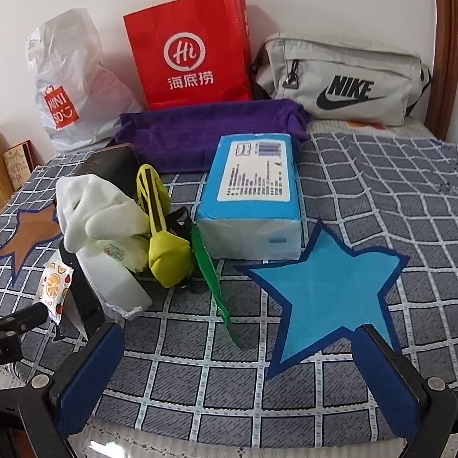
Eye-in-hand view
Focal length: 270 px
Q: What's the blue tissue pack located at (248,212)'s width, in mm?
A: That'd be about 87mm.
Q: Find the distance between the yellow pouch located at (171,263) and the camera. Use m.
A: About 0.199m from the camera.
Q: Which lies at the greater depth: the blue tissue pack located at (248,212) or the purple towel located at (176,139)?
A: Farther: the purple towel
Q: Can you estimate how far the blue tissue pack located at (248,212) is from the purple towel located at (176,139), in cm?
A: roughly 30.8cm
